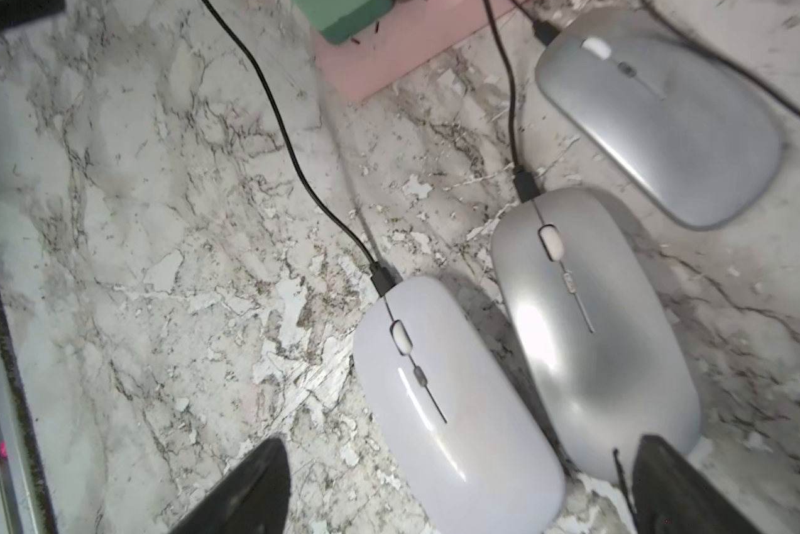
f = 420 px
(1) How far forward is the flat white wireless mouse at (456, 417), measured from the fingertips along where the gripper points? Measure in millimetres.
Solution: Around 54 millimetres
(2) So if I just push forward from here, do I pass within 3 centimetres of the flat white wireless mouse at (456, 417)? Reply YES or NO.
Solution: NO
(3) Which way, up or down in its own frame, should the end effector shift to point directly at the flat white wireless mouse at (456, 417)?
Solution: Down
